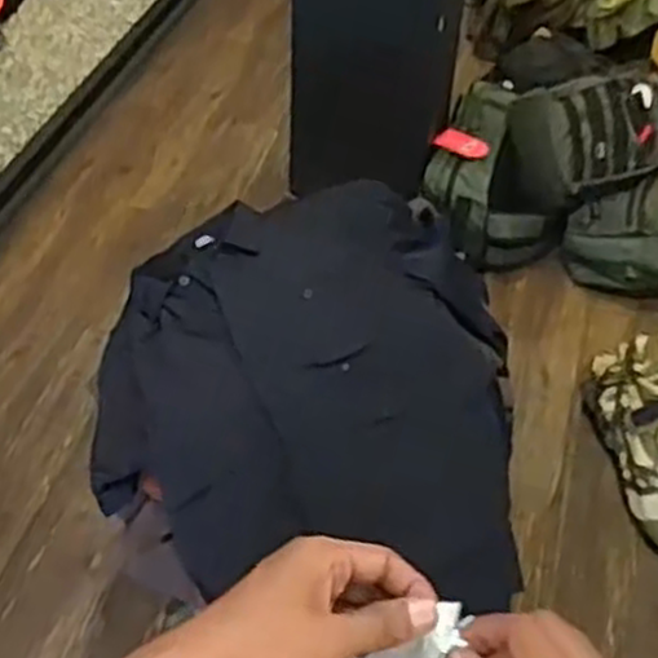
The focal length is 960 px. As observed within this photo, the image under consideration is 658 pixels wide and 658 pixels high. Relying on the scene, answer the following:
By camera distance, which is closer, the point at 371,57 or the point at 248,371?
the point at 248,371

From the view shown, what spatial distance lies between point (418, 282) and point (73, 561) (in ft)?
2.87

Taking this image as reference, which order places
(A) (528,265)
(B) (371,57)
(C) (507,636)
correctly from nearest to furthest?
(C) (507,636) < (B) (371,57) < (A) (528,265)

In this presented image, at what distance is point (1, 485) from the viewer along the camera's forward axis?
5.937ft

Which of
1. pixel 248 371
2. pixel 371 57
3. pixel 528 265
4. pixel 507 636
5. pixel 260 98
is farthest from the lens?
pixel 260 98

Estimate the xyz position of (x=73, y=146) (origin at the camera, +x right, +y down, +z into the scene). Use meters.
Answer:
(-0.661, -0.471, 2.436)

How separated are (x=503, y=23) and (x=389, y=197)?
159.6 centimetres

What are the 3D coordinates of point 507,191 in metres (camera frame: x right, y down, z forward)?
(0.421, -0.324, 2.299)

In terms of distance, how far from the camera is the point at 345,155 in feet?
7.07

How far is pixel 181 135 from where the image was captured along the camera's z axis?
254.7cm

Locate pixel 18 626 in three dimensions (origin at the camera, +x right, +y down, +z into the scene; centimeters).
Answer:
(-54.4, 52.1, 163.8)

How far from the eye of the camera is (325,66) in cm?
210.4

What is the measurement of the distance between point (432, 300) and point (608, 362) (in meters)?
0.78

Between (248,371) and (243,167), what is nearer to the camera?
(248,371)

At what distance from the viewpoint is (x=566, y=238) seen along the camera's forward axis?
7.137 ft

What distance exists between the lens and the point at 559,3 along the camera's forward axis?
2.77 metres

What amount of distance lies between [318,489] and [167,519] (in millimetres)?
198

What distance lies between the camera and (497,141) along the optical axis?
2224 millimetres

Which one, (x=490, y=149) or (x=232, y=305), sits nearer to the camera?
(x=232, y=305)

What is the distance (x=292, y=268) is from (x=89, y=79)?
1.63m

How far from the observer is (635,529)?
179.4 centimetres

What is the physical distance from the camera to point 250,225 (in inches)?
53.70

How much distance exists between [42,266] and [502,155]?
3.611ft
